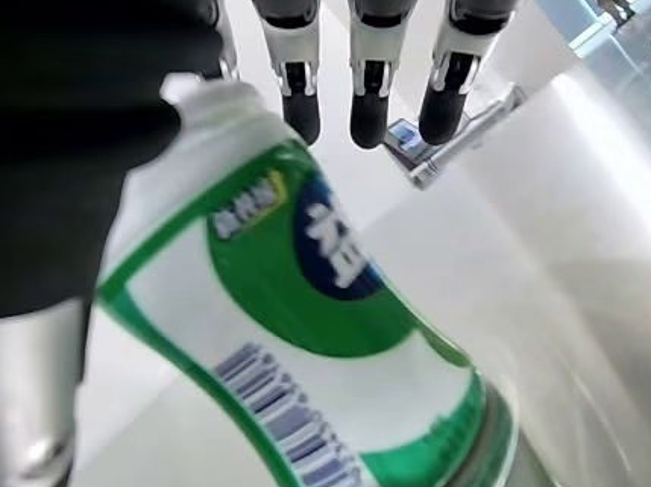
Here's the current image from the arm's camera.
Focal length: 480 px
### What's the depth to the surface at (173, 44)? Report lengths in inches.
2.2 inches

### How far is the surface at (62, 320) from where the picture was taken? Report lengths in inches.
2.6 inches

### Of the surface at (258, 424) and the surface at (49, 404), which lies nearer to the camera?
The surface at (49, 404)

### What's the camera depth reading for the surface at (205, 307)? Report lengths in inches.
3.7 inches

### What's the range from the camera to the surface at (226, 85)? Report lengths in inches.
3.9 inches

